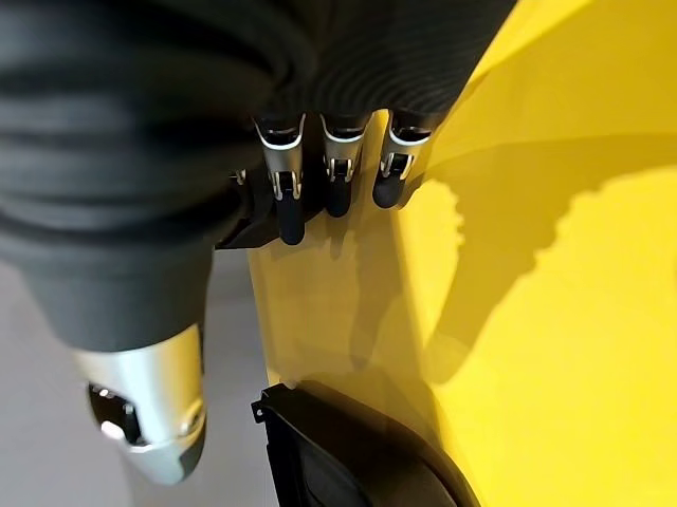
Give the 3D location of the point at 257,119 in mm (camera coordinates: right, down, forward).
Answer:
(-23, -54, 120)

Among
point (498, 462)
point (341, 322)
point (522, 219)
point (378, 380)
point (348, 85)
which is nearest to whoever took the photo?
point (348, 85)

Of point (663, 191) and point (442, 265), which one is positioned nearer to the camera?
point (663, 191)

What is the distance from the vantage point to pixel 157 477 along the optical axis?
3.48 inches

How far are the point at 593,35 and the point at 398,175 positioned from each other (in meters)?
0.075

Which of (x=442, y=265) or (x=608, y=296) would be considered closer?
(x=608, y=296)

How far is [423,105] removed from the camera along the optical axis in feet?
0.278

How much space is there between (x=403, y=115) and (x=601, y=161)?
6.1 centimetres

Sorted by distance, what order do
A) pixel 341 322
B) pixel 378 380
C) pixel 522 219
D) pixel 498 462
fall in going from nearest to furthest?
1. pixel 522 219
2. pixel 498 462
3. pixel 378 380
4. pixel 341 322

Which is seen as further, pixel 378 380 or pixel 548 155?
pixel 378 380

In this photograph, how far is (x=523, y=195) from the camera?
122 millimetres

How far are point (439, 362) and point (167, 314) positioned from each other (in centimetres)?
14.7

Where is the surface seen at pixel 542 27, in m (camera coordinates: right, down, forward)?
(0.072, -0.078, 0.107)

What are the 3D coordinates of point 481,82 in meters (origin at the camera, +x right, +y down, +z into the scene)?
(0.061, -0.070, 0.127)

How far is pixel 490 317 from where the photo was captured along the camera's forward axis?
14.2 cm

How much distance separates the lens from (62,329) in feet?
0.200

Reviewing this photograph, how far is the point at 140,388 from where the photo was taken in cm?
7.0

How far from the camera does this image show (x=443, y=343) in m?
0.168

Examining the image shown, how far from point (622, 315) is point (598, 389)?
2.7 centimetres

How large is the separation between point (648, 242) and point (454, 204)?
67mm

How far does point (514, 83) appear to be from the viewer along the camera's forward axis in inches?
4.61

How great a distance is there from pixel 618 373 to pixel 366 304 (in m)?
0.134

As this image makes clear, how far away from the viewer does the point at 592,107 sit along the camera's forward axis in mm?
99
